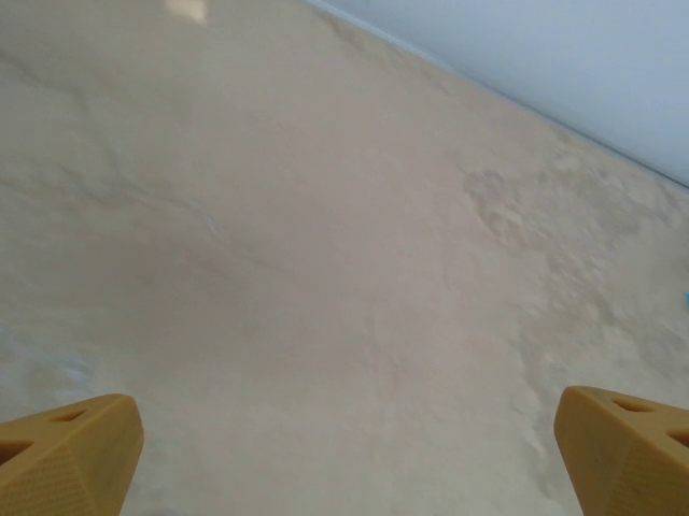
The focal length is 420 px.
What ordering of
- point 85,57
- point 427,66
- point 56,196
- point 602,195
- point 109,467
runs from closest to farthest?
point 109,467 → point 56,196 → point 85,57 → point 427,66 → point 602,195

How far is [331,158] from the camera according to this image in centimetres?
30.7

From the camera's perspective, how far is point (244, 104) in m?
0.296

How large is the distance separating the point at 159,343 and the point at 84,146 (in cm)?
12.1

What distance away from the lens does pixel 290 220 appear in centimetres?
26.9

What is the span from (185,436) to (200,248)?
98 millimetres

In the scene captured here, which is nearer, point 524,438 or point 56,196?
point 56,196

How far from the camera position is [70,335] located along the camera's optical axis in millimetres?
190

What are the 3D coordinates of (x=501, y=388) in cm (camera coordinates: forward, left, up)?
(27.9, -10.7, -8.9)

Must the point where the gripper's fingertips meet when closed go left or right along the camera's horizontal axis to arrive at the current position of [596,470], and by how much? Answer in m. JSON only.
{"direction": "right", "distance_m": 0.049}

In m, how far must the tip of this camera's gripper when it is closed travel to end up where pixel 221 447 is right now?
0.129

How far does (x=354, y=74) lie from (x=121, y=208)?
0.231m

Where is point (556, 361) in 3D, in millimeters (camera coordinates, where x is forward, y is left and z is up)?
(311, -161, -79)

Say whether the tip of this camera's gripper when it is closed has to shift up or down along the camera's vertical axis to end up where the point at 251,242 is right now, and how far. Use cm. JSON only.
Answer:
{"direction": "up", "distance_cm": 4.2}

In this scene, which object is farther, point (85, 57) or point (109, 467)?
point (85, 57)

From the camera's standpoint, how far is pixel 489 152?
39.7 centimetres

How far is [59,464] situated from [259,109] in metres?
0.270

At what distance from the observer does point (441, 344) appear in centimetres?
27.5

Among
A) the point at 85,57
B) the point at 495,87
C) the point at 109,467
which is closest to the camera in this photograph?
the point at 109,467

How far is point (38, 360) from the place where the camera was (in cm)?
18.1

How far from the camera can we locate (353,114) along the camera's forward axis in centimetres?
34.0

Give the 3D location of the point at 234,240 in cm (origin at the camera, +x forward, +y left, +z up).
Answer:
(24.6, 6.2, 0.9)

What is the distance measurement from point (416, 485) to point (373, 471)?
2.7 cm

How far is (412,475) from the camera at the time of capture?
22.7cm

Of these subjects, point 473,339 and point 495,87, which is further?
point 495,87

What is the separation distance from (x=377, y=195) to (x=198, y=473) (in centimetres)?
20.9

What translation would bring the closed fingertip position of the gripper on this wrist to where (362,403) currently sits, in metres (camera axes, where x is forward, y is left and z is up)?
(0.140, -0.011, -0.049)
